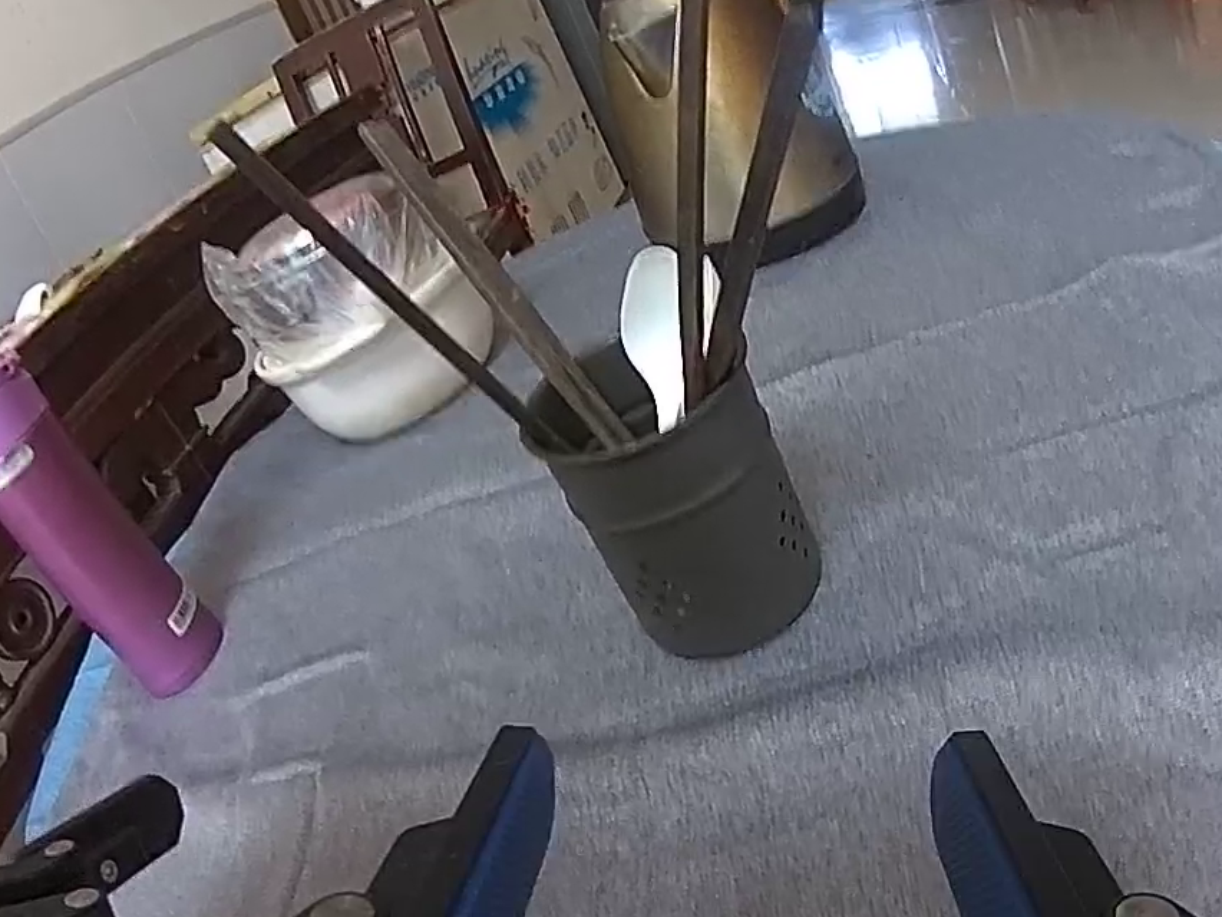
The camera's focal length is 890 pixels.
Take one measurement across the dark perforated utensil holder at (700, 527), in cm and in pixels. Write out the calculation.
Real span ≈ 12.1 cm
Edge pixels: (598, 349), (780, 632)
Span in the image = sqrt((780 - 598)^2 + (632 - 349)^2) = 336 px
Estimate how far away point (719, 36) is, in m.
0.481
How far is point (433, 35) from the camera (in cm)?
140.3
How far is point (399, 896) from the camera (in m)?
0.083
